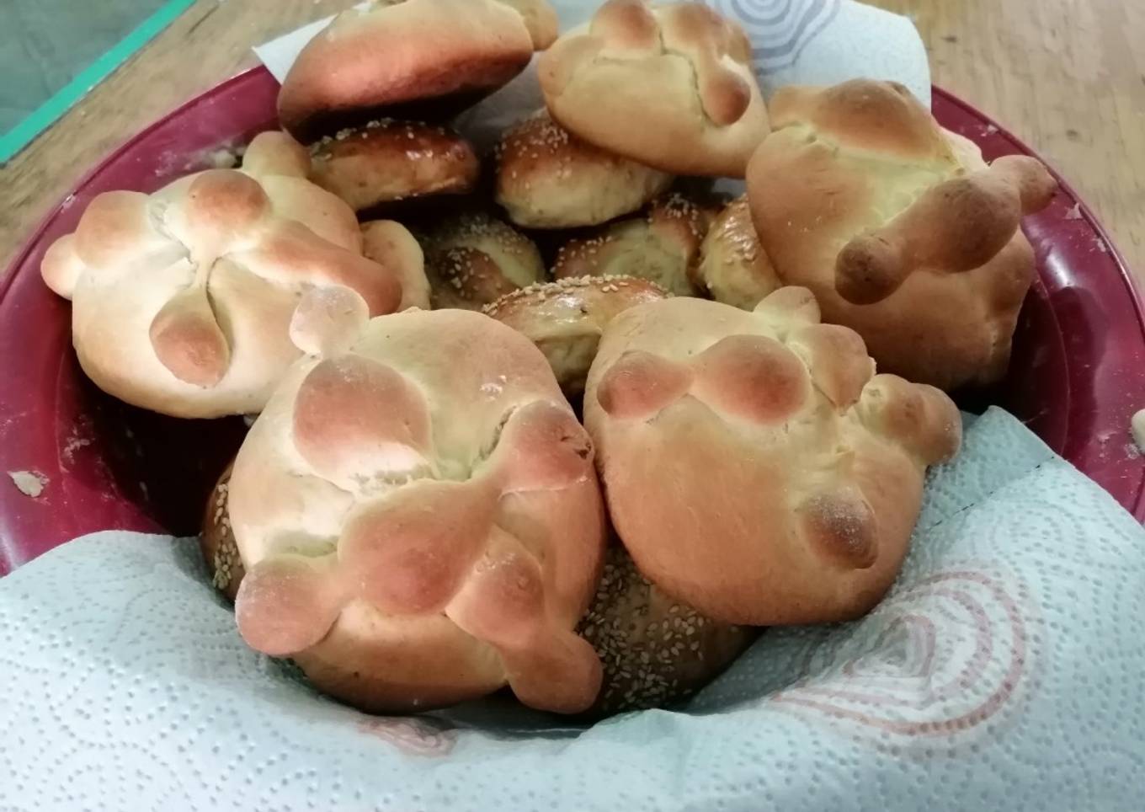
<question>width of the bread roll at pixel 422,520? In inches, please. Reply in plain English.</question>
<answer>The real-world width of the bread roll at pixel 422,520 is close to 4 inches.</answer>
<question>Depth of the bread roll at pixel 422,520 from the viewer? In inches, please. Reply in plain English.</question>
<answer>In this image, the depth of the bread roll at pixel 422,520 is roughly 15 inches.</answer>
